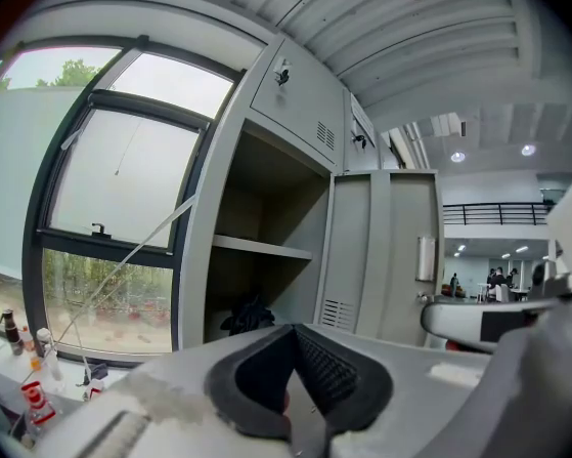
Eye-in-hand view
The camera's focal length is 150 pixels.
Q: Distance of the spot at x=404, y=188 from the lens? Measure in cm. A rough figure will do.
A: Somewhere near 29 centimetres.
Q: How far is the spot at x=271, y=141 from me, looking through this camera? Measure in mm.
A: The camera is 294 millimetres from the spot at x=271, y=141.
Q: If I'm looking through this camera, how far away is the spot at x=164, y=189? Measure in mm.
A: Maybe 716 millimetres.
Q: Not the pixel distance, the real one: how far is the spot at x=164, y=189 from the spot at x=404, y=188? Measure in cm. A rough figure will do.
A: It's about 103 centimetres.
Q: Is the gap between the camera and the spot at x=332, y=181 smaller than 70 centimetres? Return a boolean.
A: true
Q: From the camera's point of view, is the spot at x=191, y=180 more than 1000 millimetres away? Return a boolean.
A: false
